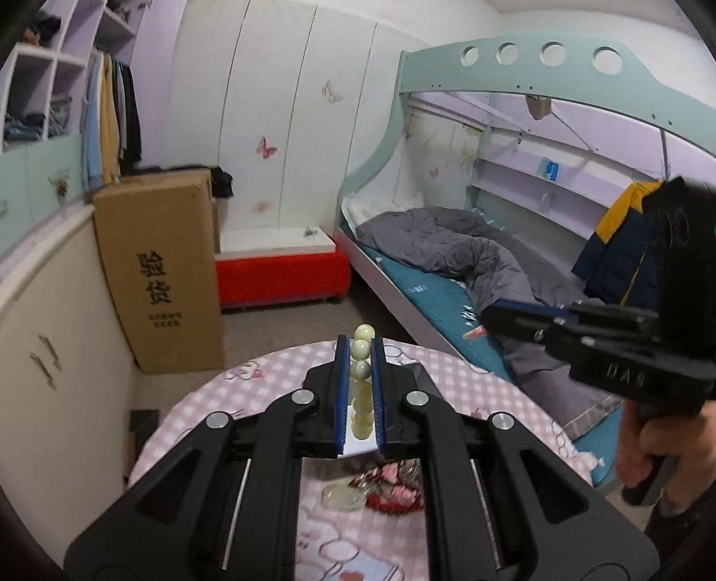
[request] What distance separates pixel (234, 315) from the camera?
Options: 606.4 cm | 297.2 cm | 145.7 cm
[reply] 145.7 cm
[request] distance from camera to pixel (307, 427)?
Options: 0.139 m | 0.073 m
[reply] 0.073 m
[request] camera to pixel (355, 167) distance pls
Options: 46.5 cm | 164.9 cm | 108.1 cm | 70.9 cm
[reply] 164.9 cm
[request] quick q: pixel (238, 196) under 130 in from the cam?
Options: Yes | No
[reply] Yes
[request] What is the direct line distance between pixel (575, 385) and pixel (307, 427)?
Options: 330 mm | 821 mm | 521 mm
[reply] 821 mm
